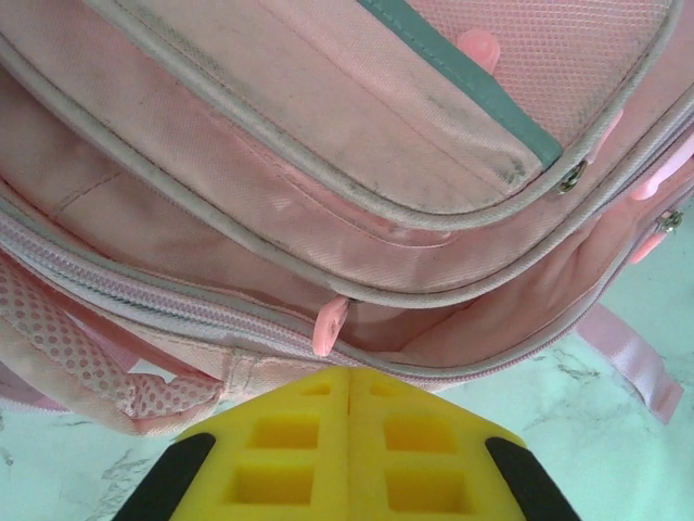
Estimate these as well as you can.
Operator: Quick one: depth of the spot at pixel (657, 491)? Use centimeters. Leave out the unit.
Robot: 24.4
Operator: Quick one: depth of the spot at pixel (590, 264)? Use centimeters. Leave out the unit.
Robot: 16.6
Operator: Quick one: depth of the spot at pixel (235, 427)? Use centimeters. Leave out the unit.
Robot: 6.7
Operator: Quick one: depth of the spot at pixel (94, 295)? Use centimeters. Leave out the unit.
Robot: 11.9
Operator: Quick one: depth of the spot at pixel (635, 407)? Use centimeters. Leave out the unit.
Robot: 24.8
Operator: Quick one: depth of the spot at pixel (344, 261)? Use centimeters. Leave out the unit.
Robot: 13.0
